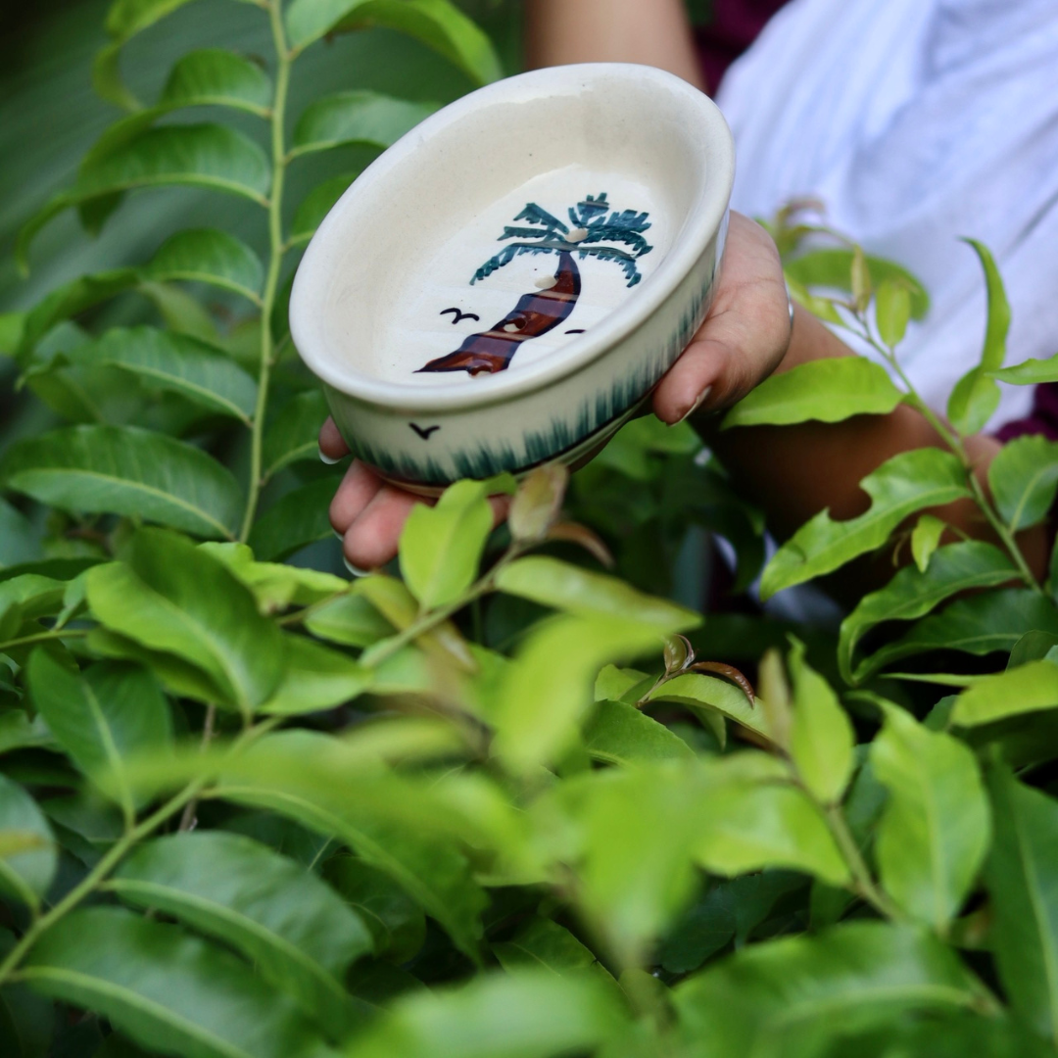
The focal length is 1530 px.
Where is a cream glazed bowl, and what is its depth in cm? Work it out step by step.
Position in the image: (515, 273)
Endpoints: (341, 428), (709, 102)
Span in the image = √((709 − 341)² + (428 − 102)²) = 492 px
Actual span ≈ 14.0 cm
Distance from the camera = focal length × actual span ÷ span in the image = 1530 × 14.0 ÷ 492 = 43.5 cm
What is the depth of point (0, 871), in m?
0.288
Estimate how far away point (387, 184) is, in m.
0.440
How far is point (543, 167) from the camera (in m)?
0.479
